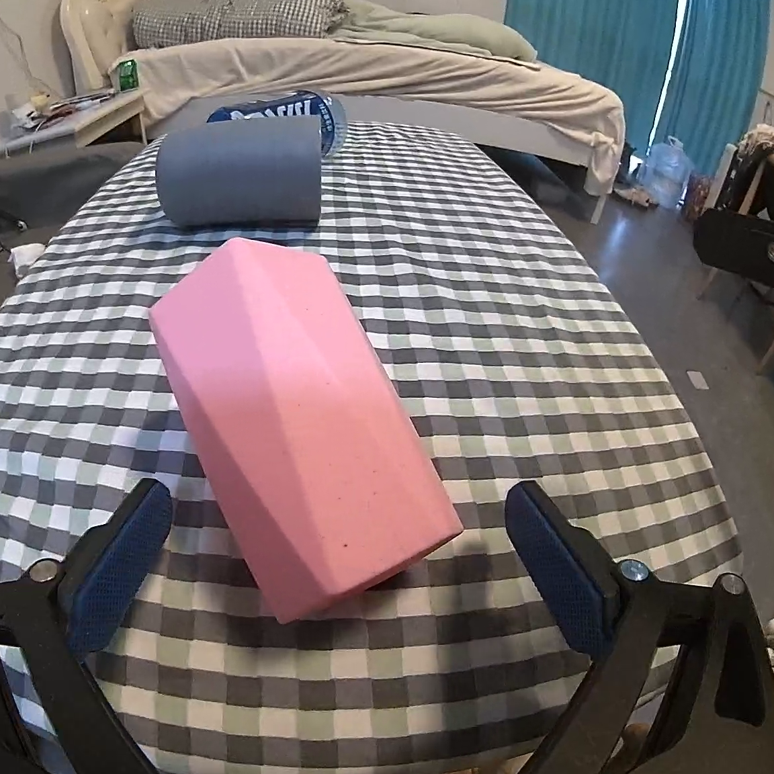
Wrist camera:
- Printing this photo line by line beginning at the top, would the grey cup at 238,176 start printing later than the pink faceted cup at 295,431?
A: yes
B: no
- B: no
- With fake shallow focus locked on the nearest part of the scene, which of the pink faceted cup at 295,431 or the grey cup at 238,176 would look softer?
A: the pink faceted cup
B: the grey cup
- B: the grey cup
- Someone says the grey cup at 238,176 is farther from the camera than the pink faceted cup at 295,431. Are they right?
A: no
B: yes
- B: yes
